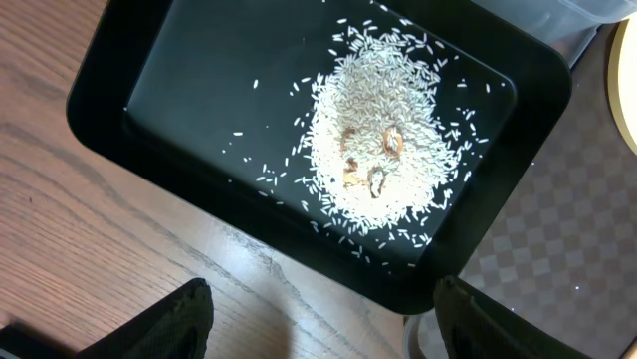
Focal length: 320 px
The 3D distance between the surface at <12, 195> and the surface at <604, 254> comes to 46 cm.
The 3D distance between the surface at <614, 214> and the surface at <473, 332> comes to 24 cm.
The 3D distance between the surface at <390, 152> and the surface at <138, 251> comes to 21 cm.
Of the surface at <390, 152> and the surface at <51, 269>, the shallower in depth is the surface at <390, 152>.
Seen from the camera, the surface at <138, 251> lies at a depth of 26 cm.
